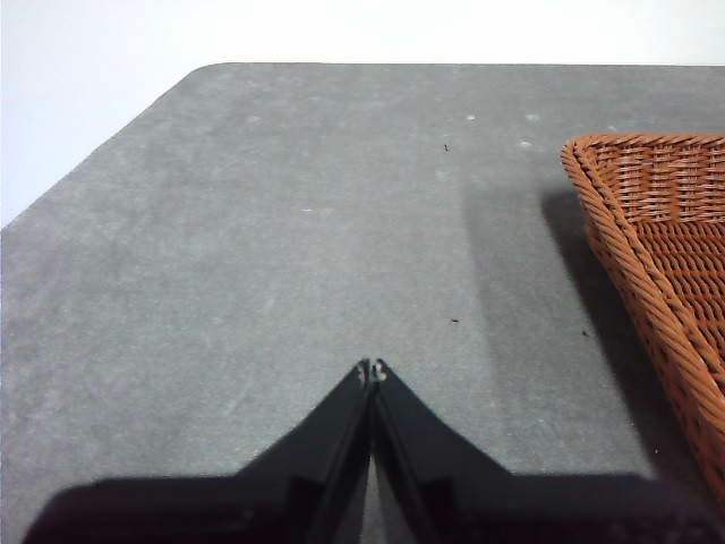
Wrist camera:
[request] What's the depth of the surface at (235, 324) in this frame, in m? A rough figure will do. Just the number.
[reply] 0.30
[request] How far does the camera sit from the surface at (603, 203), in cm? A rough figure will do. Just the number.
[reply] 29
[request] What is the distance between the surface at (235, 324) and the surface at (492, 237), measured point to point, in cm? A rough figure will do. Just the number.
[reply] 19
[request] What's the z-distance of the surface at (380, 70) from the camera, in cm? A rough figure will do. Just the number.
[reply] 69
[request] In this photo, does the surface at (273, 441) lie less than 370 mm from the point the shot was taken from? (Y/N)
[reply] Y
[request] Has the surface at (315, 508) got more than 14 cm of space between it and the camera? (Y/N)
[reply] N
